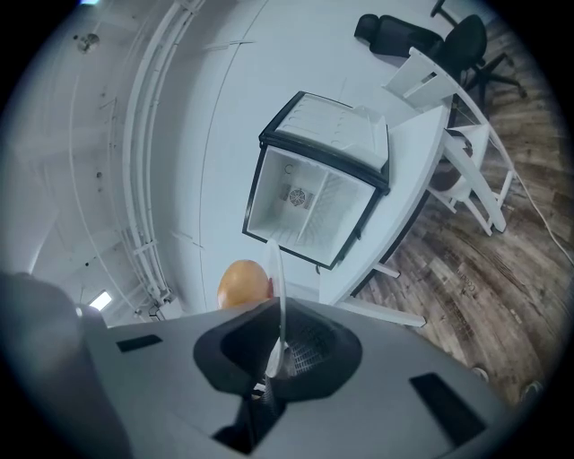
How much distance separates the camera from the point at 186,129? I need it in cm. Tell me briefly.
Around 107.4 cm.
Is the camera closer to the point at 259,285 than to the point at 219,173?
Yep
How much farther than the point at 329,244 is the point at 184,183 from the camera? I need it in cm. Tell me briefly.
About 66.1 cm.
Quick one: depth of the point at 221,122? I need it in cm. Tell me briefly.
Depth: 100.4 cm.
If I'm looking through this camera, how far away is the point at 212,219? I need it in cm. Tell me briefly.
Around 145.6 cm.
